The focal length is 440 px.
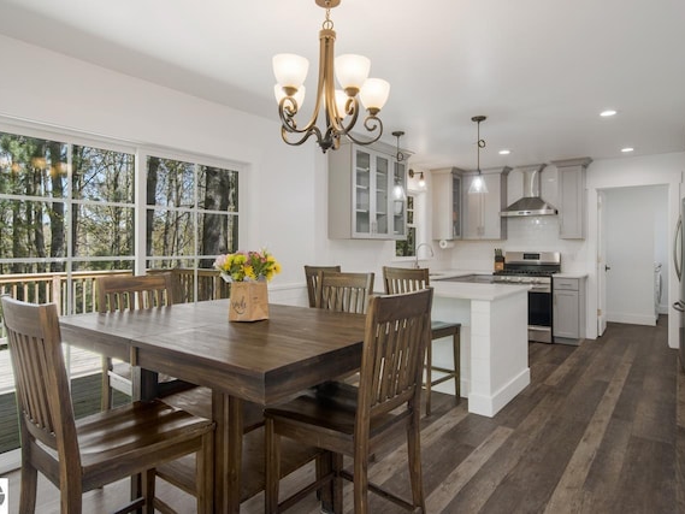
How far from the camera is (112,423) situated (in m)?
1.59

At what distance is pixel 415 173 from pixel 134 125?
4049 mm

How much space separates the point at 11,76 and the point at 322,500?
2.79 meters

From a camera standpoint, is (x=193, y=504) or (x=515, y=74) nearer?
(x=193, y=504)

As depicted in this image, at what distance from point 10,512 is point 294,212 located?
2.84 metres

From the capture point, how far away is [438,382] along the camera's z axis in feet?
10.9

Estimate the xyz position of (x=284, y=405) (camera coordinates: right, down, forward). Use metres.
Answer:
(-0.23, 0.60, 1.80)

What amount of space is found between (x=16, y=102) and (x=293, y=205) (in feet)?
7.13

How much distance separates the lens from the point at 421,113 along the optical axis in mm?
3733

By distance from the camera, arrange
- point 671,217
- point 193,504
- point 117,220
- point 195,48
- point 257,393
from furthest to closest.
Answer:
1. point 671,217
2. point 117,220
3. point 195,48
4. point 193,504
5. point 257,393

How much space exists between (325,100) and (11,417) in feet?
8.81

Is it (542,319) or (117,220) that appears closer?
(117,220)

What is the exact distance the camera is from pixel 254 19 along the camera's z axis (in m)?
2.23

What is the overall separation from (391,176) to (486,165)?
6.32 feet

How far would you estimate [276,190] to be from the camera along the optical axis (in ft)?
13.1

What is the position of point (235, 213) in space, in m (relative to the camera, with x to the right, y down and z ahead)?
(-0.92, -0.37, 3.82)

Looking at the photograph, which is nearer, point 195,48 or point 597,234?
point 195,48

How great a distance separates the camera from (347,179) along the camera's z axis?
4.39 meters

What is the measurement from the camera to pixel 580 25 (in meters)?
2.22

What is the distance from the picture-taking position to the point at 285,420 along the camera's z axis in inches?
66.3

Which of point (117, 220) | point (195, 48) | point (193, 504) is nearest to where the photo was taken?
point (193, 504)

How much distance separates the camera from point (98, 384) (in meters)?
3.10

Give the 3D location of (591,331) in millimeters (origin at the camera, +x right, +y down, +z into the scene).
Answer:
(3289, 985, 5696)
